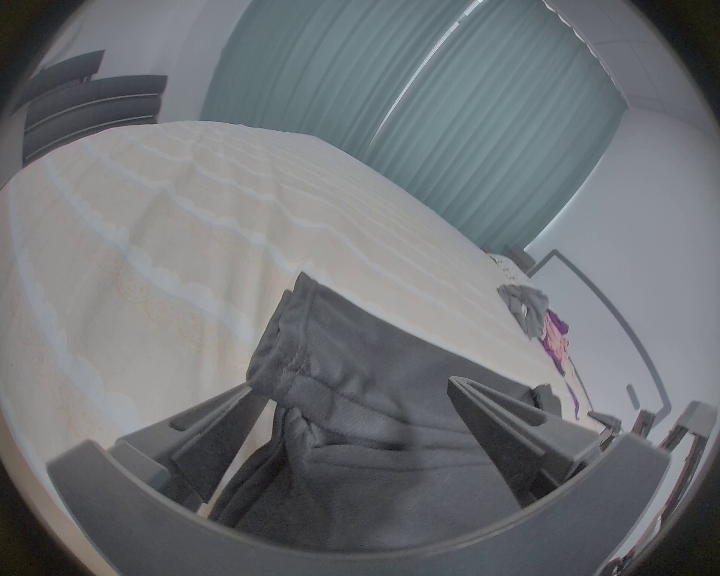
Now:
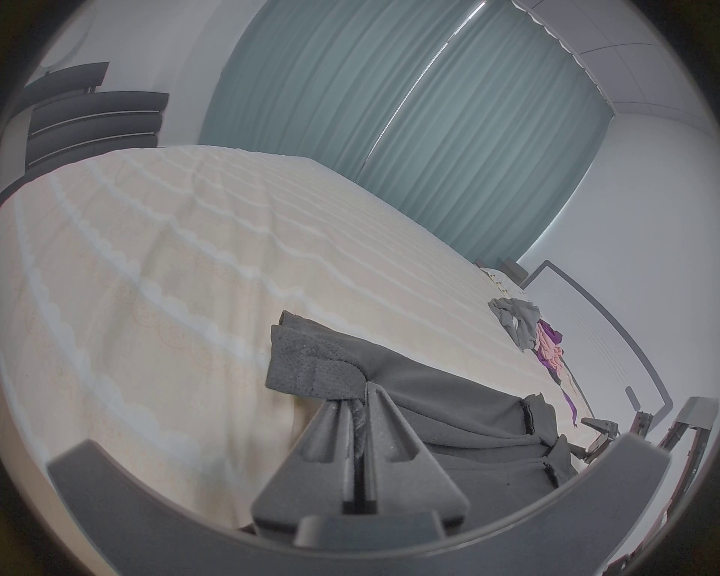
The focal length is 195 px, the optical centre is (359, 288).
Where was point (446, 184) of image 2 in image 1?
[455, 167]
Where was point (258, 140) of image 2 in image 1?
[261, 120]
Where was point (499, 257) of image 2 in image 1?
[506, 244]
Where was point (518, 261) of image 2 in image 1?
[525, 249]
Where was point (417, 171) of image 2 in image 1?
[426, 153]
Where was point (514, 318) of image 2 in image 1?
[523, 306]
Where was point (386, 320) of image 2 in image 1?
[402, 298]
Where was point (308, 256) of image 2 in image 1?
[317, 227]
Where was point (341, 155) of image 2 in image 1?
[347, 135]
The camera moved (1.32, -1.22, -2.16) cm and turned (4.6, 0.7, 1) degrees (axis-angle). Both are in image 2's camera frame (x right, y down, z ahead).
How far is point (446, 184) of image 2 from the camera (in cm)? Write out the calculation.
In image 1: (455, 167)
Lens distortion: too large to triangulate
Depth ≈ 141.9 cm
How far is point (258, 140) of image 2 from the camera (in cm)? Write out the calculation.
In image 1: (261, 120)
Lens distortion: too large to triangulate
Depth ≈ 140.7 cm
